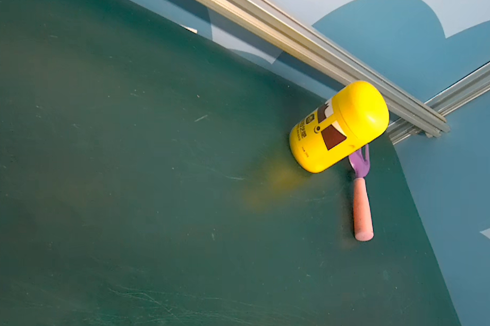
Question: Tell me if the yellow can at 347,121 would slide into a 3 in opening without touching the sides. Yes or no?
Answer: yes

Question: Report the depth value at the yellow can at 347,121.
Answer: approx. 17 in

